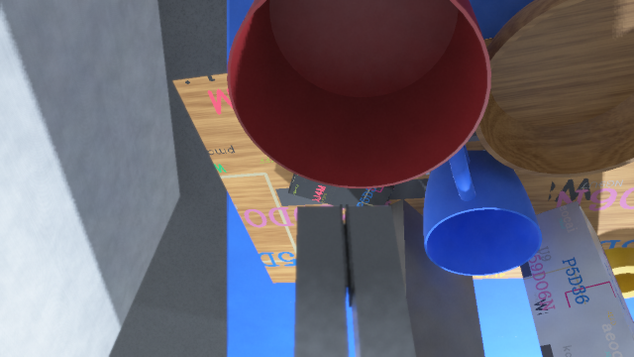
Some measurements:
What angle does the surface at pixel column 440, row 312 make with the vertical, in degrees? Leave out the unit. 0
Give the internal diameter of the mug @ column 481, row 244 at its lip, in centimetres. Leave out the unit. 7.2
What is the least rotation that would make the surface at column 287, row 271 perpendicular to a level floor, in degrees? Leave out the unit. 90
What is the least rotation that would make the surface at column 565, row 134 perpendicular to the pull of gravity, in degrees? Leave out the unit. 59
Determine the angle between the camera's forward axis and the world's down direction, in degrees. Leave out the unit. 45
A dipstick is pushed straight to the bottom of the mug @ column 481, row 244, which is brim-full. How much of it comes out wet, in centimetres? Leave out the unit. 5.8
